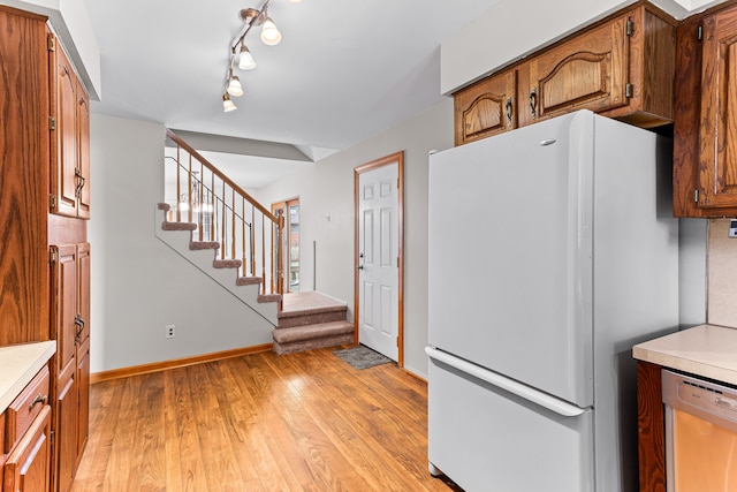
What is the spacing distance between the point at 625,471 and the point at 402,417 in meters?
1.50

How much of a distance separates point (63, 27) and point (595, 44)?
6.98 feet

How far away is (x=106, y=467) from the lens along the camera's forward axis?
82.9 inches

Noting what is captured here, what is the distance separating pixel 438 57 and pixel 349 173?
2.37 meters

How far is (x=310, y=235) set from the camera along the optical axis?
18.5 feet

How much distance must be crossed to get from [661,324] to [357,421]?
6.19 ft

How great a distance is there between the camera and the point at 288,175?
639cm

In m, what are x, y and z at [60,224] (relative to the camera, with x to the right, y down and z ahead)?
(-1.32, -0.09, 1.64)

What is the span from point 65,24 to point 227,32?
2.44 feet

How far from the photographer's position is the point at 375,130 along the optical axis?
389 centimetres

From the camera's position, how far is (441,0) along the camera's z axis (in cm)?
179

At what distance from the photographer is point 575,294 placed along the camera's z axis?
1.31 metres

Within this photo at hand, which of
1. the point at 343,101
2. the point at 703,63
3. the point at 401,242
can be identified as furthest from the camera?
the point at 401,242

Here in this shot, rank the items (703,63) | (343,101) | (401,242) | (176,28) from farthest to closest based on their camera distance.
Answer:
(401,242) > (343,101) > (176,28) > (703,63)

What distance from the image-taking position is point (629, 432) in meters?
1.43

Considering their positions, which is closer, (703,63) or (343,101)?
(703,63)

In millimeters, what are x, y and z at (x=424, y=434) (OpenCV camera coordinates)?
(359, 1214, 2451)

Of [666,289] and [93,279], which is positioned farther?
[93,279]

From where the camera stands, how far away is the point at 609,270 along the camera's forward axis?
53.7 inches

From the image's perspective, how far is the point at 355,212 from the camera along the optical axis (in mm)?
4398

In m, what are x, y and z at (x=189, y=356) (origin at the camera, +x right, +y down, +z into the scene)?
(-1.76, 1.09, 3.75)

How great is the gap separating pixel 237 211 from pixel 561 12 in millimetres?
7135
